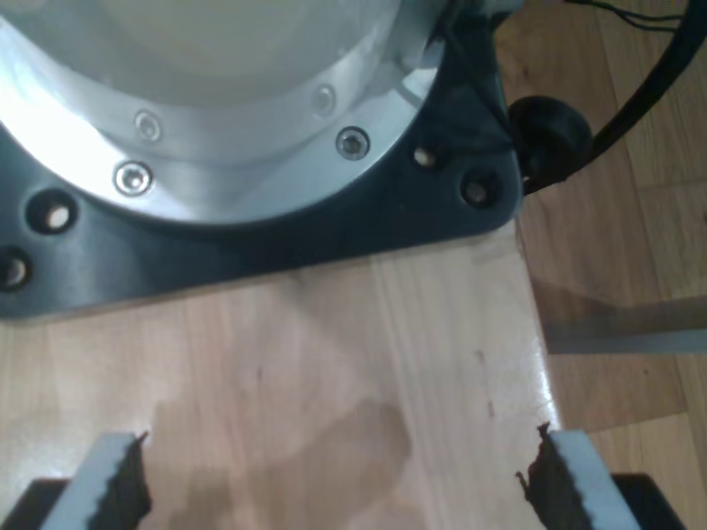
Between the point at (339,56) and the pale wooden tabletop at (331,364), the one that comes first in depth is the point at (339,56).
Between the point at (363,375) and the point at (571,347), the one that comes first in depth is the point at (363,375).
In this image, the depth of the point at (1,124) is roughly 16.7 centimetres.
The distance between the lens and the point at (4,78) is 15.9 centimetres.
